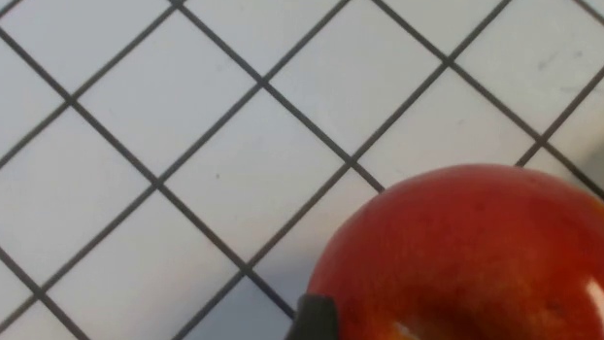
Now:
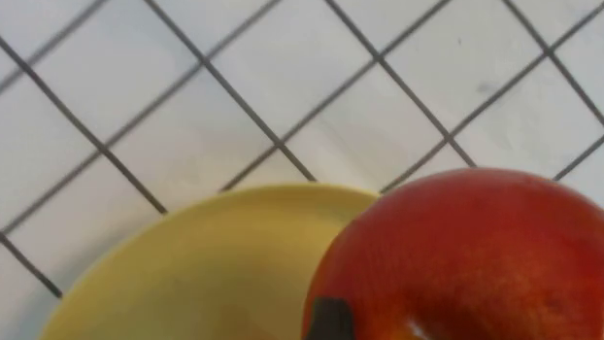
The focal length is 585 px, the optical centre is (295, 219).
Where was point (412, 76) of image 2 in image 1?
out of view
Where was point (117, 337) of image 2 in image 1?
out of view
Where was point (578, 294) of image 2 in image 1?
moved
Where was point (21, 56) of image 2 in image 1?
out of view
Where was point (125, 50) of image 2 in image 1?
out of view
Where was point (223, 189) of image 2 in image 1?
out of view
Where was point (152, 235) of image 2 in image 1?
out of view
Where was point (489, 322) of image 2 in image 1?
moved
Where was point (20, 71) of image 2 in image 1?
out of view
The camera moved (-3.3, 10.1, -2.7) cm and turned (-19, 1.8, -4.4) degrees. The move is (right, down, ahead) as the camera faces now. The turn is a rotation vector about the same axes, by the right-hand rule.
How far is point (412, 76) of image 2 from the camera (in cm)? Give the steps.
Same point in image 1: out of view, so can't triangulate
Depth by eye ≈ 20.5 cm
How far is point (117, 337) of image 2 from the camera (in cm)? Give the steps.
Same point in image 1: out of view, so can't triangulate
Depth by eye ≈ 20.8 cm
